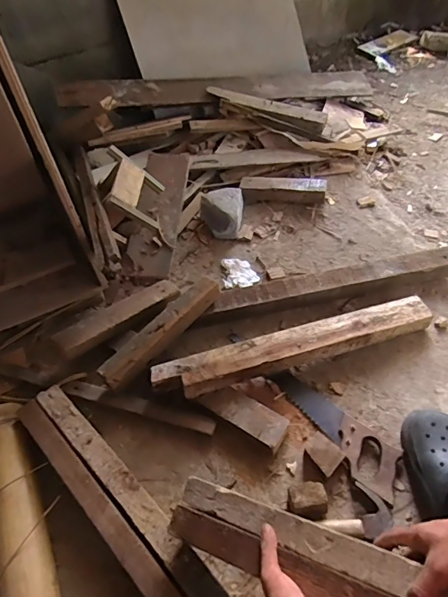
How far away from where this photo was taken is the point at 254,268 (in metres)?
1.042

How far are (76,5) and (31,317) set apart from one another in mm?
1011

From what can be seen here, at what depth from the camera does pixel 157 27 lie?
4.529 ft

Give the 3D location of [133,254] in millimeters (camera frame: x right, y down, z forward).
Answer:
(-228, -111, 1065)

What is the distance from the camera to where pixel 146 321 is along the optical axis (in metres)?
0.918

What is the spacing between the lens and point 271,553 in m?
0.505

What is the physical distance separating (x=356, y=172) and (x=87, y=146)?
0.809 m

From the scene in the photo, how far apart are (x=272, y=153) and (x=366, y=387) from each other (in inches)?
29.58

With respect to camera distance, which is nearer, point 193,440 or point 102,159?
point 193,440

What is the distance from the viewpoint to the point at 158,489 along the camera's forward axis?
743 millimetres

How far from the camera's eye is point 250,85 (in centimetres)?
134.7

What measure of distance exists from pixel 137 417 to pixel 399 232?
0.797 m

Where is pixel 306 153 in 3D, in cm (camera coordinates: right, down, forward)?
(24.3, -43.0, 124.6)

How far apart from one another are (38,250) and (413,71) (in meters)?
1.535

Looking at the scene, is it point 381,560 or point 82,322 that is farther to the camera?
point 82,322

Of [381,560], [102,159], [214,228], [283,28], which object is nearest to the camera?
[381,560]

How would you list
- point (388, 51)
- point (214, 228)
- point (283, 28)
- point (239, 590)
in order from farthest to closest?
point (388, 51), point (283, 28), point (214, 228), point (239, 590)

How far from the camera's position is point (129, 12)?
1.344 m

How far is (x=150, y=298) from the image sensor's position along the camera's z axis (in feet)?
3.052

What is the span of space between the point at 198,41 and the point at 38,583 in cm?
152.8

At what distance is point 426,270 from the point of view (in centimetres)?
93.9

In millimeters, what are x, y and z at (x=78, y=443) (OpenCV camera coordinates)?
(-254, 254, 736)

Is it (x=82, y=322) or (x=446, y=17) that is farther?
(x=446, y=17)
